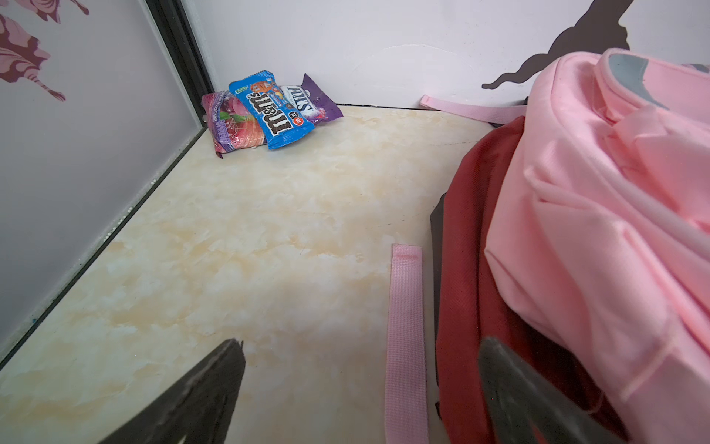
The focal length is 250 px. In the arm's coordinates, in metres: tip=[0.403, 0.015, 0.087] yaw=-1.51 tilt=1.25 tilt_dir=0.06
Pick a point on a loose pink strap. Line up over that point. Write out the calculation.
Loose pink strap: pixel (405, 337)
Where the gripper would land: (354, 401)
Gap right in the picture ≈ 0.035 m
Gap up in the picture ≈ 0.035 m
Picture right, in the arm's axes = (cos(yaw), sin(yaw)) = (cos(-1.51), sin(-1.51)) = (0.061, -0.998)
Picture up, in the arm's axes = (-sin(yaw), cos(yaw)) = (0.998, 0.061)
Move = gap right × picture right + gap up × picture up = 0.035 × (0.061, -0.998) + 0.035 × (0.998, 0.061) = (0.037, -0.033) m
Target = tip + move = (0.403, 0.015) + (0.037, -0.033) = (0.440, -0.018) m
Distance to move = √(0.037² + (-0.033)²) = 0.050 m
Already lined up (within 0.02 m)? 0.050 ≥ 0.02, so no
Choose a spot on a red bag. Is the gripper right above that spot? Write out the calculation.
Red bag: pixel (473, 269)
Where the gripper would land: (354, 401)
Gap right in the picture ≈ 0.070 m
Gap up in the picture ≈ 0.052 m
Picture right, in the arm's axes = (cos(yaw), sin(yaw)) = (cos(-1.51), sin(-1.51)) = (0.061, -0.998)
Picture up, in the arm's axes = (-sin(yaw), cos(yaw)) = (0.998, 0.061)
Move = gap right × picture right + gap up × picture up = 0.070 × (0.061, -0.998) + 0.052 × (0.998, 0.061) = (0.056, -0.067) m
Target = tip + move = (0.403, 0.015) + (0.056, -0.067) = (0.459, -0.052) m
Distance to move = √(0.056² + (-0.067)²) = 0.087 m
Lined up (within 0.02 m)? 0.087 ≥ 0.02, so no
